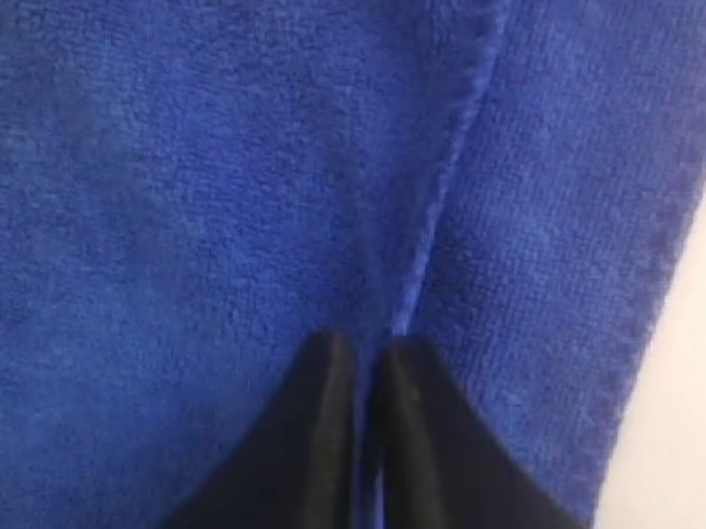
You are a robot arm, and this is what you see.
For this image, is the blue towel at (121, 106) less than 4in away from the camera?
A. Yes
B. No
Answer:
B.
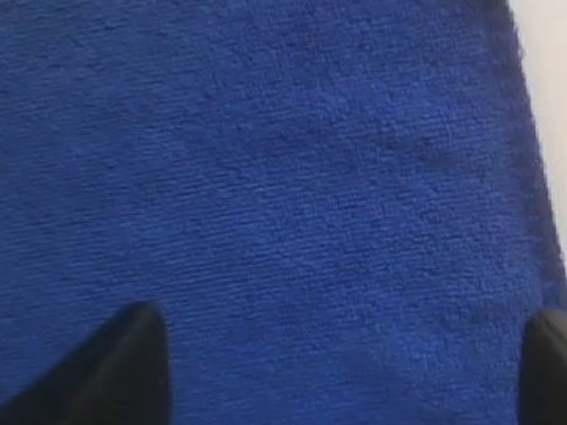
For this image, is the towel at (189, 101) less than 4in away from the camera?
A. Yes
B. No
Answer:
B.
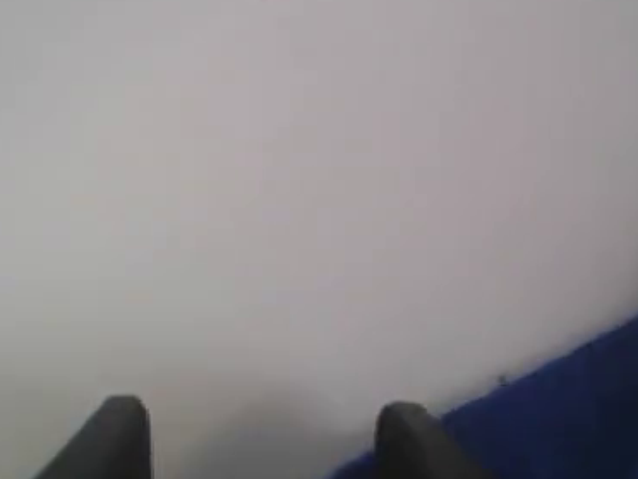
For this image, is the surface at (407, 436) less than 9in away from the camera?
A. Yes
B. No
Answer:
A.
